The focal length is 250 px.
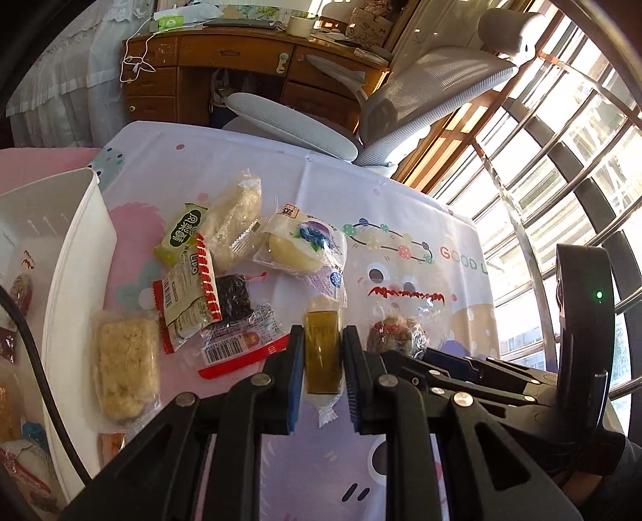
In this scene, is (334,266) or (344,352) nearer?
(344,352)

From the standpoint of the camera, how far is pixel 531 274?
12.87 inches

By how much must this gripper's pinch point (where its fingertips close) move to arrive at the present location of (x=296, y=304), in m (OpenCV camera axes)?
(-0.021, -0.004, 0.098)

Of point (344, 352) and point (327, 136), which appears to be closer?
point (344, 352)

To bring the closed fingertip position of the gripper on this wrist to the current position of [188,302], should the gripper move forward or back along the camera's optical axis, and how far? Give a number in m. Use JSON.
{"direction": "forward", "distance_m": 0.029}

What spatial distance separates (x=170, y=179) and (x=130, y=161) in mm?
92

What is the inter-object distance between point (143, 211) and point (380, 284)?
0.928 ft

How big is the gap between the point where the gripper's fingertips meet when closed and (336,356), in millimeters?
25

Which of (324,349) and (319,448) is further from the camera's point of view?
(319,448)

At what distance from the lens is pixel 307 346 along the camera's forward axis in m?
0.109

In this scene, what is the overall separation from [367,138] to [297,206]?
19.75 inches

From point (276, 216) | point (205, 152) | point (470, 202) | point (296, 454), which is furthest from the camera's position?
point (470, 202)

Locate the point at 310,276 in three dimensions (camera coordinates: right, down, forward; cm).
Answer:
(-0.8, 0.4, 22.1)

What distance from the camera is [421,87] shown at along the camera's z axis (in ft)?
1.430

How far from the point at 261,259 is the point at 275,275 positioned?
32mm

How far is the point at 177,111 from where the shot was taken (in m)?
0.842

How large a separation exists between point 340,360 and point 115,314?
8.18 inches

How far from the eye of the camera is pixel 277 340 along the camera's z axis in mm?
203

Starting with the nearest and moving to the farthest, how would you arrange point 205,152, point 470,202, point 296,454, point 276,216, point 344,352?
point 344,352
point 296,454
point 276,216
point 205,152
point 470,202

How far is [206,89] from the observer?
0.968 metres

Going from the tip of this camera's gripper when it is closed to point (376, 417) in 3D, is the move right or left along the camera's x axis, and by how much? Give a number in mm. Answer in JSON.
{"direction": "right", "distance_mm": 18}

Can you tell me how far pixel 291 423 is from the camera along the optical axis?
0.065 m

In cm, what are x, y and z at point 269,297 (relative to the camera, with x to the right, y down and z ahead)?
(-4.6, 2.4, 22.4)

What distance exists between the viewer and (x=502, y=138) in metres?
0.435

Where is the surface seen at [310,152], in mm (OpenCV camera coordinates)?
(-14, -180, 342)

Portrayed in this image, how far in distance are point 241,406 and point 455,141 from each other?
81.0 centimetres

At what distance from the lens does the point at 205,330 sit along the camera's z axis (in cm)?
19.1
